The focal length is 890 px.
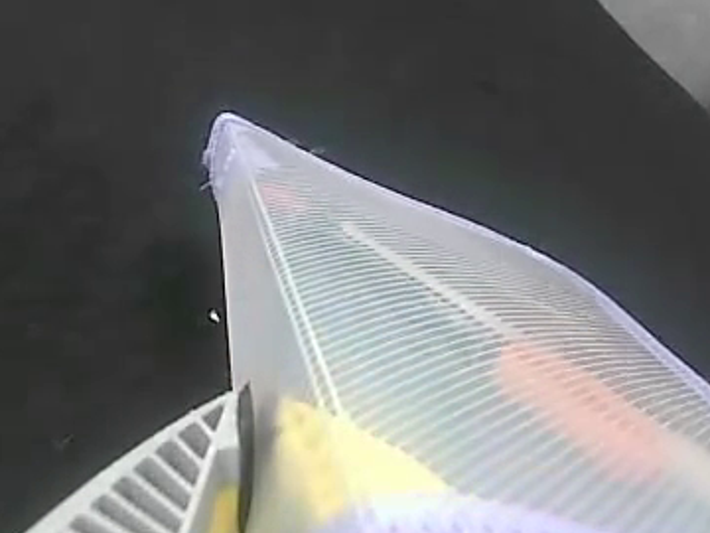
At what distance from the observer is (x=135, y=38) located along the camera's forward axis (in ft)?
1.035

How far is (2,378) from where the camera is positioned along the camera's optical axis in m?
0.255

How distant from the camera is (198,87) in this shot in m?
0.317

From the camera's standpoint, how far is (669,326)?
1.138ft

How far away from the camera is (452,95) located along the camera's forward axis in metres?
0.355

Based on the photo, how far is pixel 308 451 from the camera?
0.122 metres

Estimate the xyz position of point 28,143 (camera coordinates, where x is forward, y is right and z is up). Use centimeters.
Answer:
(28.6, -10.4, 3.9)

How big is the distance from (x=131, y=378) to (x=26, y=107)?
0.096m

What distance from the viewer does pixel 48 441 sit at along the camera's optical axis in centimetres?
25.3

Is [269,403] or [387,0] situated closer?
[269,403]

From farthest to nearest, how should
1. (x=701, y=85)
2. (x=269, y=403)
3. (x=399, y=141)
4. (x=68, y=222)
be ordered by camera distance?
(x=701, y=85)
(x=399, y=141)
(x=68, y=222)
(x=269, y=403)

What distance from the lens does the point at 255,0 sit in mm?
341

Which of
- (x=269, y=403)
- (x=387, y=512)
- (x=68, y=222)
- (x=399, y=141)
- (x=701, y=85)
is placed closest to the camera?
(x=387, y=512)

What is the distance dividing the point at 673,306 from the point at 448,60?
0.132 m

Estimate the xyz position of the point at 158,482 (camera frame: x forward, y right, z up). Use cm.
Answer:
(11.0, -2.4, -2.6)

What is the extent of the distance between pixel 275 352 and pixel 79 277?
13.8 cm

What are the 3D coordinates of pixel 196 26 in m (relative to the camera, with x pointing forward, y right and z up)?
(0.326, -0.058, 0.087)

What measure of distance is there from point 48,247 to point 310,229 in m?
0.108

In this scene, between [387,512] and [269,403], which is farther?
[269,403]

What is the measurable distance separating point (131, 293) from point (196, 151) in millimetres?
57

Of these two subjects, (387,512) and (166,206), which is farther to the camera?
(166,206)

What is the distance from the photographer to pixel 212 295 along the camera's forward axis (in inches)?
11.33

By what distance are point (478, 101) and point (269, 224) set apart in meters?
0.180
